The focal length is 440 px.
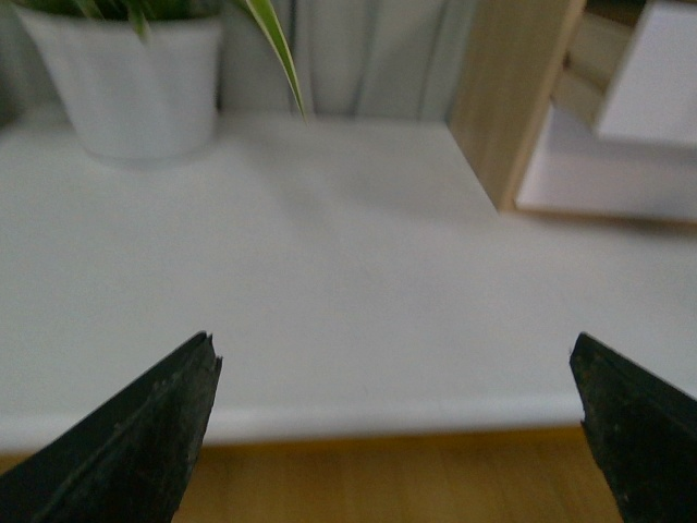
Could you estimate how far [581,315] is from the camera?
331 millimetres

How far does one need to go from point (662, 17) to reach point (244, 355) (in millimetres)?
328

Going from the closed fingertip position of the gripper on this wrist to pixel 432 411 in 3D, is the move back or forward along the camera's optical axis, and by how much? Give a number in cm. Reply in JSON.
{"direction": "forward", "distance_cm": 14.8}

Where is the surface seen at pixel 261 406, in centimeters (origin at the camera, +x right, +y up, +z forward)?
(-4.8, -7.7, 24.0)

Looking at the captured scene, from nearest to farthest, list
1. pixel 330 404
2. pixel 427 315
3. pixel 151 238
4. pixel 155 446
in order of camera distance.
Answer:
pixel 155 446
pixel 330 404
pixel 427 315
pixel 151 238

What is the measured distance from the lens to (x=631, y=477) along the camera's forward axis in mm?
80

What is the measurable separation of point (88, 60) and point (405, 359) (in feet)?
1.204

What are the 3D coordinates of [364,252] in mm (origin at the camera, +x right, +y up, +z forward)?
(14, 13, 374)

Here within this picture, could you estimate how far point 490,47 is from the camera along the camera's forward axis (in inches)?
19.41

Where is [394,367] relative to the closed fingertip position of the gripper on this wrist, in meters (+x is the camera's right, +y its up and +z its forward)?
(0.019, -0.044, 0.169)

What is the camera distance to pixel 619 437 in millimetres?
83

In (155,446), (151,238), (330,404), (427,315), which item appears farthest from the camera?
(151,238)

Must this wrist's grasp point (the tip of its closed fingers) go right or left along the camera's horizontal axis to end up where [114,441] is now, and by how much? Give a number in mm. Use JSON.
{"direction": "left", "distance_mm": 46}

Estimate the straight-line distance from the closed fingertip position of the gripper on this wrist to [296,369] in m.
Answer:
0.172

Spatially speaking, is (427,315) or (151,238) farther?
(151,238)

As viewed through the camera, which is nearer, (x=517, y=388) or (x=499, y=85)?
(x=517, y=388)

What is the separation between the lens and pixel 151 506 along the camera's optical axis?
0.246 ft

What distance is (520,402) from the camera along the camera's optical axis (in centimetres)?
25.8

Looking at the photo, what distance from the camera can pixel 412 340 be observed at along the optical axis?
292 mm

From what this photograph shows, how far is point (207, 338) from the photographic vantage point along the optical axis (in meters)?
0.095

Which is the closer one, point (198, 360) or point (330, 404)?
point (198, 360)

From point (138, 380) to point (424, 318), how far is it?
0.249 m

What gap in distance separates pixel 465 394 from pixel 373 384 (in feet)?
0.182

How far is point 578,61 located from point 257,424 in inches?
13.97

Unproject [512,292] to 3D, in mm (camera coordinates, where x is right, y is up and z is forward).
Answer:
(132, -20, 347)

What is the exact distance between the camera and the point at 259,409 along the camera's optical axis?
0.239 m

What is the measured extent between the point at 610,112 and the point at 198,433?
0.329 meters
